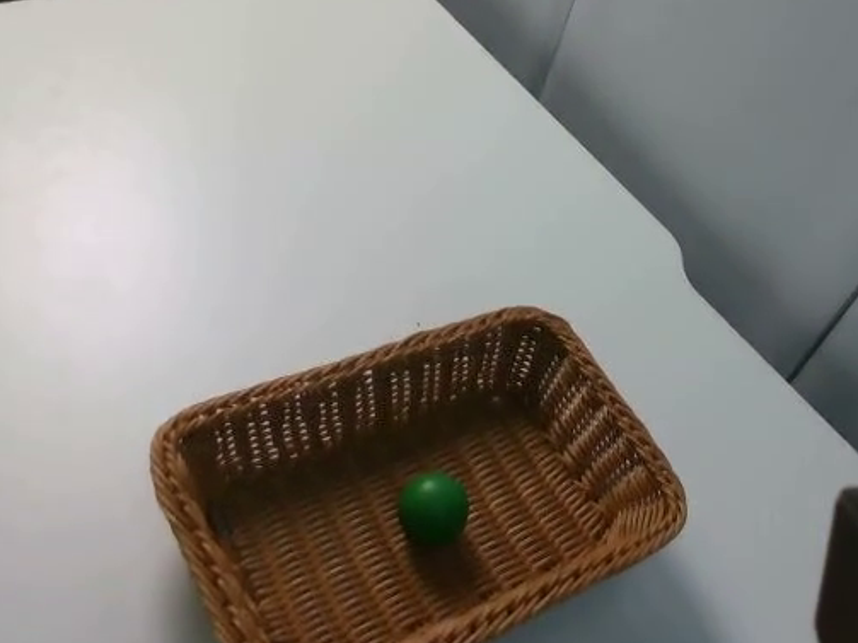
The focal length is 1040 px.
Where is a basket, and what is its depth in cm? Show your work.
Location: (638, 452)
Edge pixels: (192, 573), (644, 428)
Apparent span = sqrt((644 - 192)**2 + (573 - 428)**2) = 475 px
Physical span ~ 29.7 cm
Distance from the camera = focal length * physical span / apparent span = 1040 * 29.7 / 475 = 65.0 cm
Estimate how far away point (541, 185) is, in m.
0.932
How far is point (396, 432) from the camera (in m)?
0.708
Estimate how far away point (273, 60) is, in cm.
94.0
